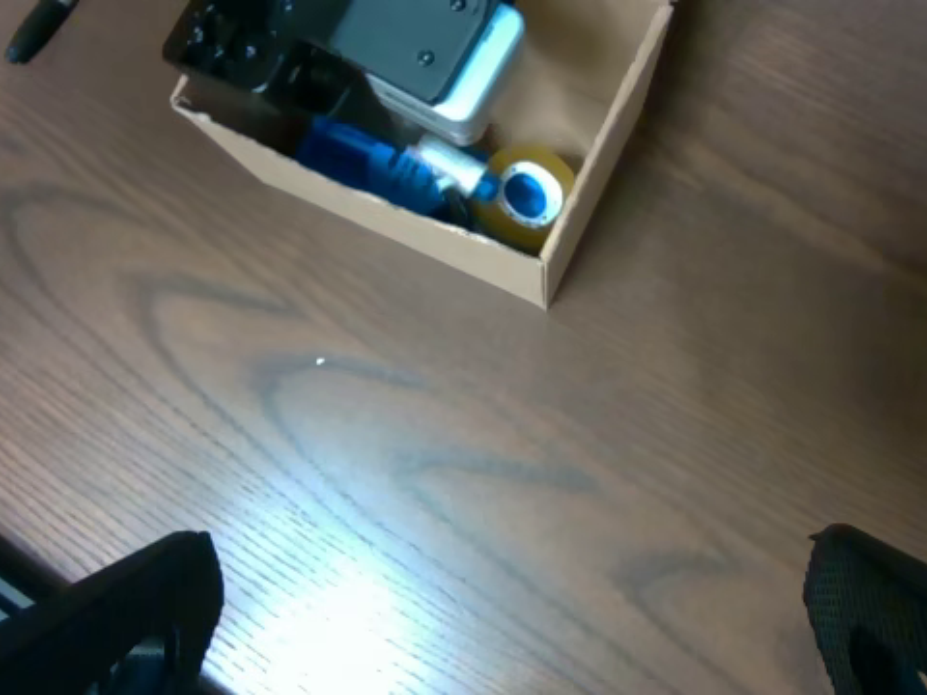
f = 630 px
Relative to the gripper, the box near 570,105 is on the right.
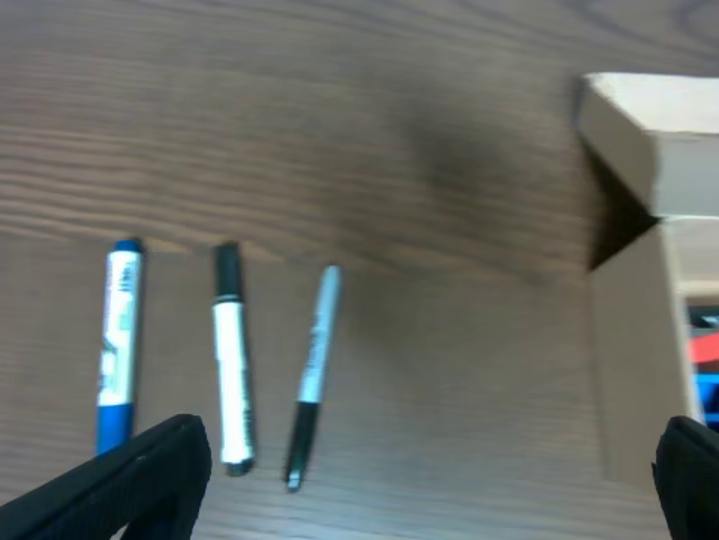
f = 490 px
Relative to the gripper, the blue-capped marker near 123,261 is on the left.
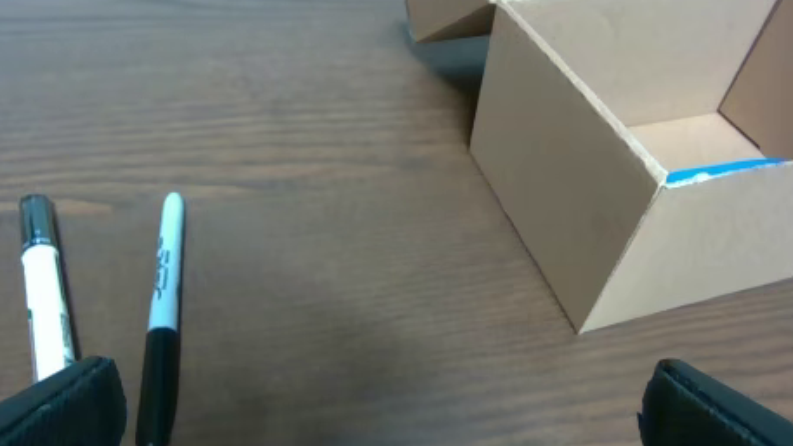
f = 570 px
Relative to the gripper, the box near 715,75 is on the right.
